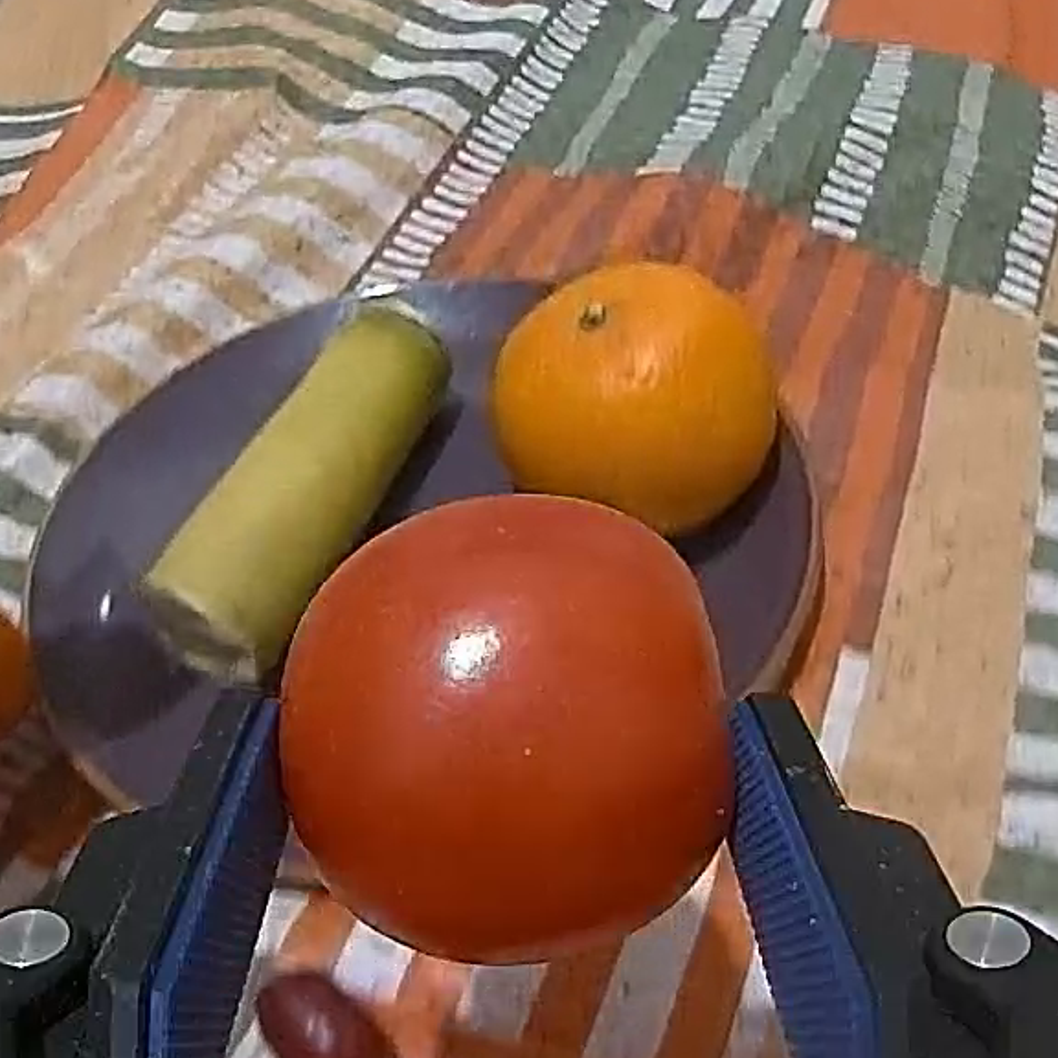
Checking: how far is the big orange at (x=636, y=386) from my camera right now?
24 centimeters
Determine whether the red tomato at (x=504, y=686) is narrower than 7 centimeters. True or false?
true
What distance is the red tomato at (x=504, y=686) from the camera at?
10 centimeters
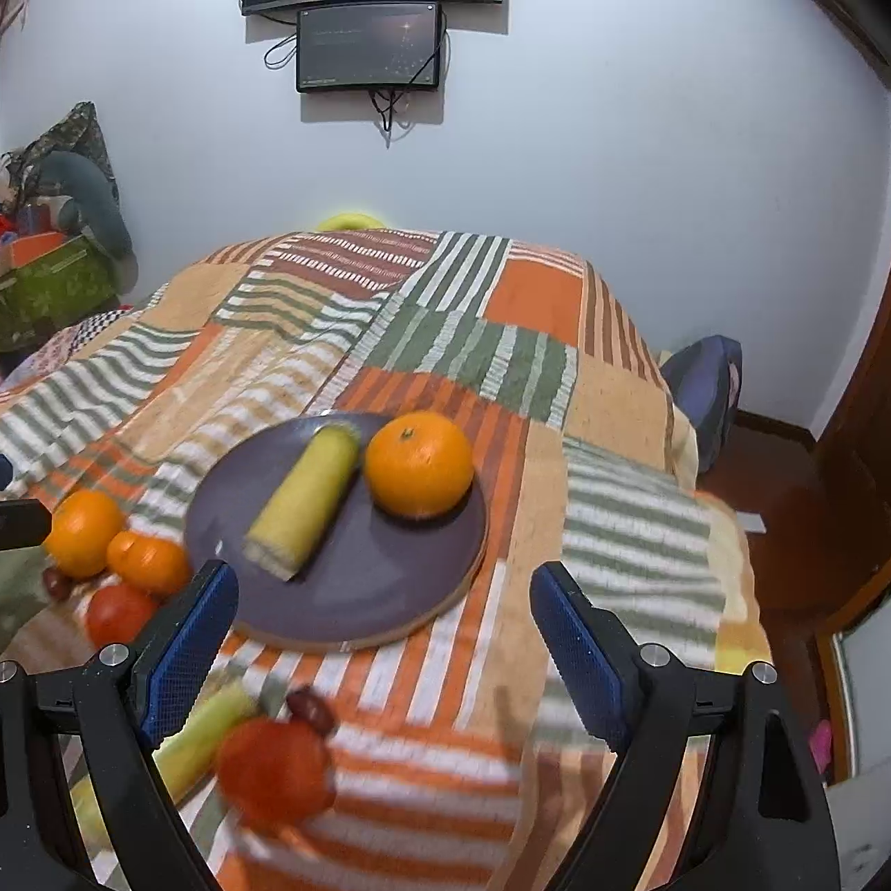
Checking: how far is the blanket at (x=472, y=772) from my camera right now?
16 centimeters
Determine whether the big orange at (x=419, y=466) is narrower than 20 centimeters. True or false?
true
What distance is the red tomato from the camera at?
18 centimeters
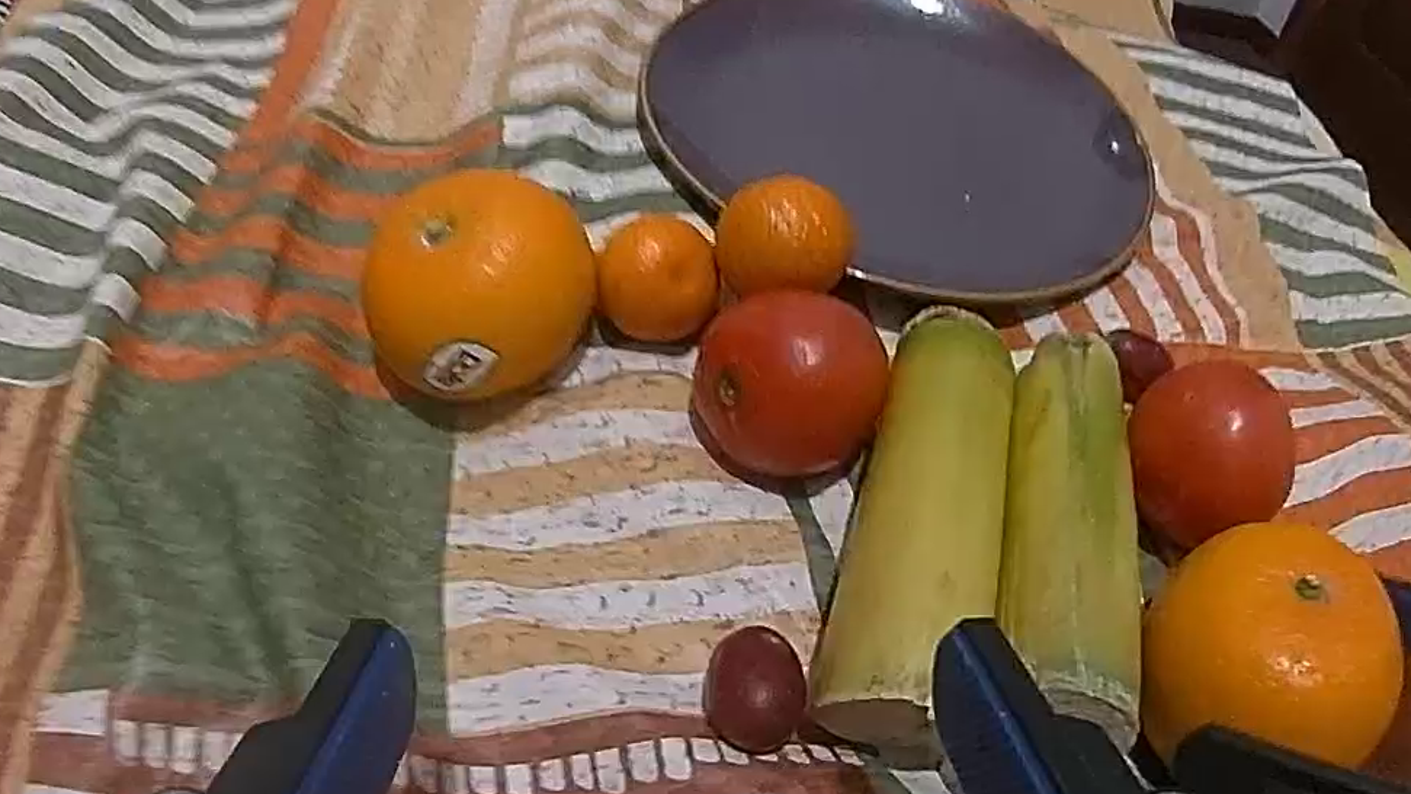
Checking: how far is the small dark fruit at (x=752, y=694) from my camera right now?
17 centimeters
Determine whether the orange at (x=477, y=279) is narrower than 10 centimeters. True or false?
true
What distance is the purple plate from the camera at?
31 centimeters
